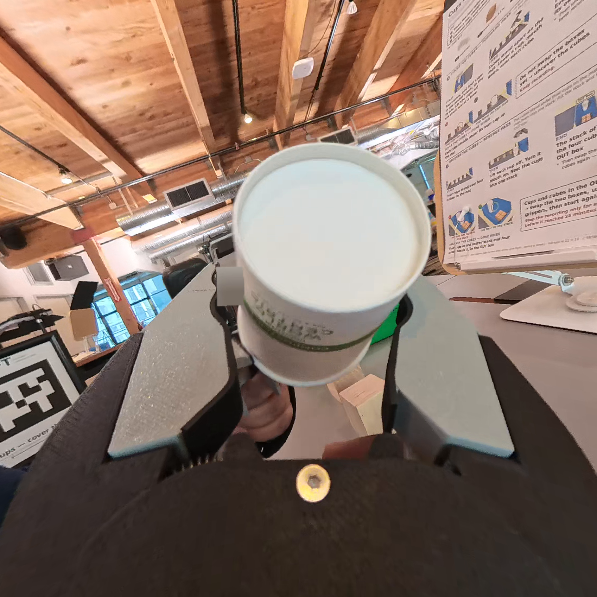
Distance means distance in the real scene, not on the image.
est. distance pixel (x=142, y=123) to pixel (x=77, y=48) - 117.4 cm.
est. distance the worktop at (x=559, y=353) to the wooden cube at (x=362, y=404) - 24.0 cm.
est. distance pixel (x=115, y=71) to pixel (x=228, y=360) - 394.9 cm.
